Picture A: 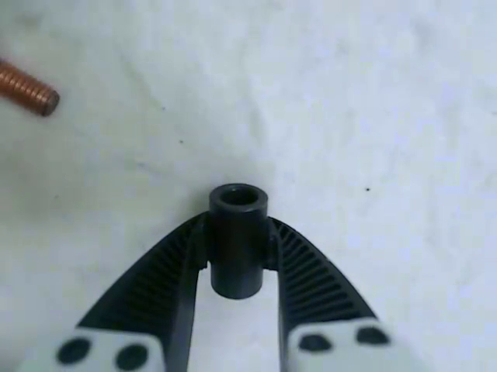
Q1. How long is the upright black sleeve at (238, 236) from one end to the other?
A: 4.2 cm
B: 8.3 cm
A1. A

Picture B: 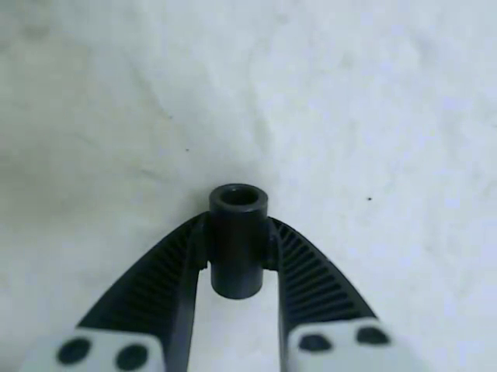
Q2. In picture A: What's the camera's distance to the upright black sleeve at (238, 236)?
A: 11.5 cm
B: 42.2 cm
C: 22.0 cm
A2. A

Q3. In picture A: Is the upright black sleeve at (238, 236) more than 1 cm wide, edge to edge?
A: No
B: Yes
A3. B

